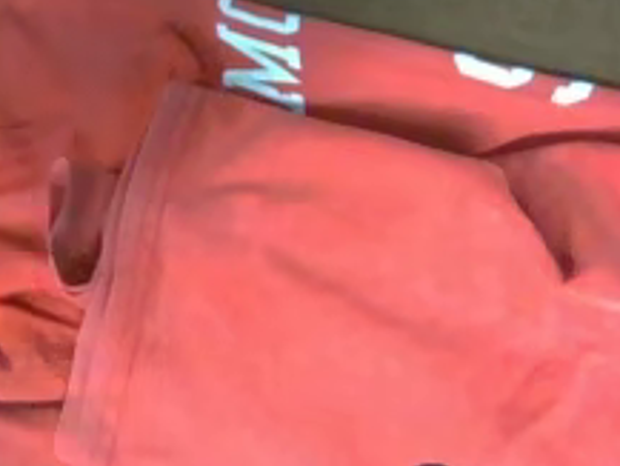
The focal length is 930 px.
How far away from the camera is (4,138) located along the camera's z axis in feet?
1.35

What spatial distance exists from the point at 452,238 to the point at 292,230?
2.30 inches

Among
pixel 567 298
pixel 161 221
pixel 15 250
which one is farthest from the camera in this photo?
pixel 15 250

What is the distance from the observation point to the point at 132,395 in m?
0.36

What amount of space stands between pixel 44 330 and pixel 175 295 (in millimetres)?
66

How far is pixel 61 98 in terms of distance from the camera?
41.4cm

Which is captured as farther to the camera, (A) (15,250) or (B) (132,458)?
(A) (15,250)

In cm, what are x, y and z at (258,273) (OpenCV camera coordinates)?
(-2.1, 1.5, 35.7)

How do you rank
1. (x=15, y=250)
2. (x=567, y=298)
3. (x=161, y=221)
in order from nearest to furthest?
(x=567, y=298)
(x=161, y=221)
(x=15, y=250)

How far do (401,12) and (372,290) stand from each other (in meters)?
0.12

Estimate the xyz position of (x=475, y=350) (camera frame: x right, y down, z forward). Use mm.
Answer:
(55, 40, 345)

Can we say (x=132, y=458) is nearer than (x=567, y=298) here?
No

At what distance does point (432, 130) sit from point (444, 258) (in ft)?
0.18

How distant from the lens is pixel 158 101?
38.2cm

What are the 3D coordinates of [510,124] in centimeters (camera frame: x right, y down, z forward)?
(7.0, -4.0, 35.6)

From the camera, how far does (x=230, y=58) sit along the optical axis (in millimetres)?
397

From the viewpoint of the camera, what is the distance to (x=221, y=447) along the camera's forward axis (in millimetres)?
354

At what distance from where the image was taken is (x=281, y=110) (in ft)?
1.24

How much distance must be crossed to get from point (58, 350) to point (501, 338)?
17.2 cm

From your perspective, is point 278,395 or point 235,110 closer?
point 278,395

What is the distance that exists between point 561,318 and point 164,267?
14.1 cm

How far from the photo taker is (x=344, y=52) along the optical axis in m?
0.38

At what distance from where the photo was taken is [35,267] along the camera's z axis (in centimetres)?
38.4
